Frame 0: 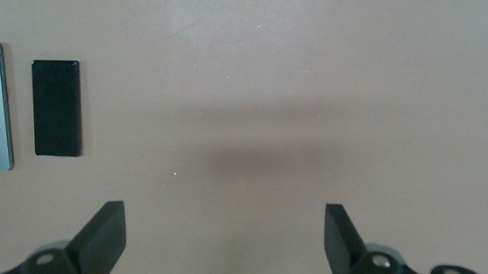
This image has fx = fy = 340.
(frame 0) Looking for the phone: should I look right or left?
left
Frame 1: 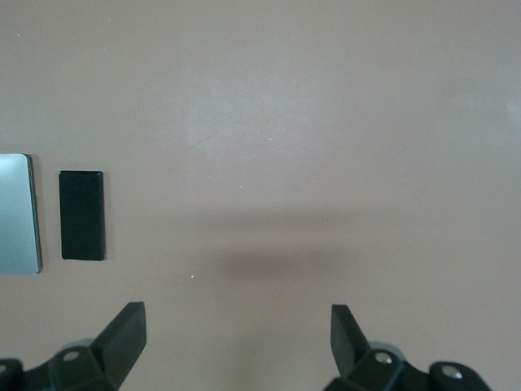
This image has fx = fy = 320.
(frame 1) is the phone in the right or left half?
left
